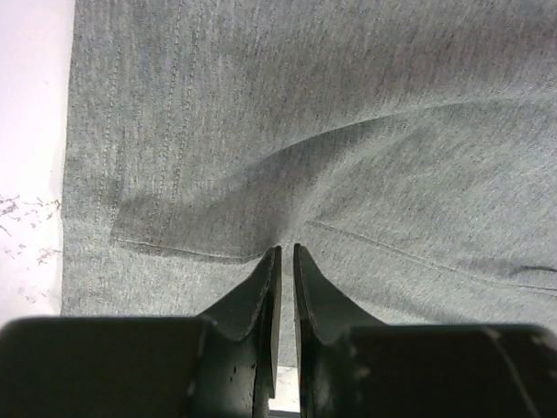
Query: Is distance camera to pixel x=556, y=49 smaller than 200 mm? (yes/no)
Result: Yes.
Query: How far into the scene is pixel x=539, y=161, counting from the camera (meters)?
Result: 0.152 m.
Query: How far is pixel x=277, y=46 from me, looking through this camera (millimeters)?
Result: 119 mm.
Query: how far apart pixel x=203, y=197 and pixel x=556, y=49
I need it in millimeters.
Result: 138 mm.
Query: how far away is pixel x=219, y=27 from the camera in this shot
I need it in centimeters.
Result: 11.7 cm.
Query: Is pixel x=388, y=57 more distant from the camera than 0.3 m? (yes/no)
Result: No.
